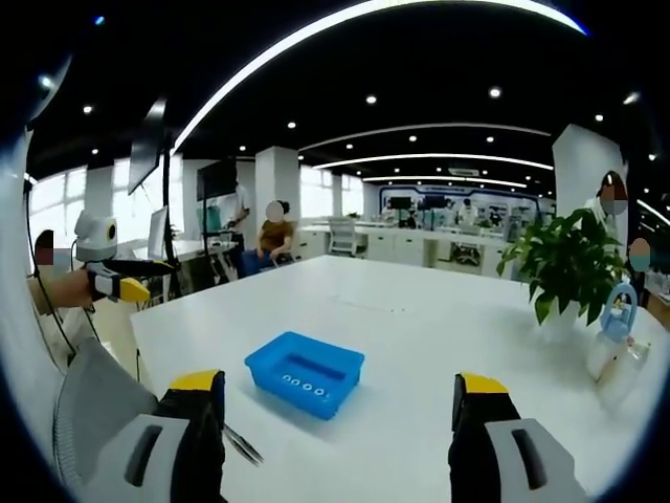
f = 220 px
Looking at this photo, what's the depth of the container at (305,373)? Close to 359 millimeters.
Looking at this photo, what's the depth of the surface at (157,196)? Close to 2881 millimeters.
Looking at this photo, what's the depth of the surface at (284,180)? Close to 3927 millimeters.
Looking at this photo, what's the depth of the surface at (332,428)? Close to 247 millimeters.
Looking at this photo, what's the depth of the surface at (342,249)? Close to 3141 millimeters.
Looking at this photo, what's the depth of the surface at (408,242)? Close to 2581 millimeters.
